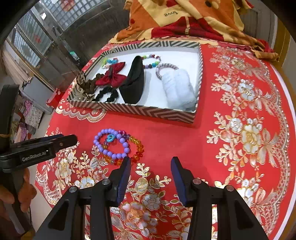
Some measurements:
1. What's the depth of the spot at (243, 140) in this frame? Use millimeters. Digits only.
140
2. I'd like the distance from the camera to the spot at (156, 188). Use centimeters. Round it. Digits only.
15
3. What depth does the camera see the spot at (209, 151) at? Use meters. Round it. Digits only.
0.15
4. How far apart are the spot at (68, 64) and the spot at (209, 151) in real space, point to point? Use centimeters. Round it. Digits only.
144
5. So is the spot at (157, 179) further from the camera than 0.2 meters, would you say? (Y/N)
N
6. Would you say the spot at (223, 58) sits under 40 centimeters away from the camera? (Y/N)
Y
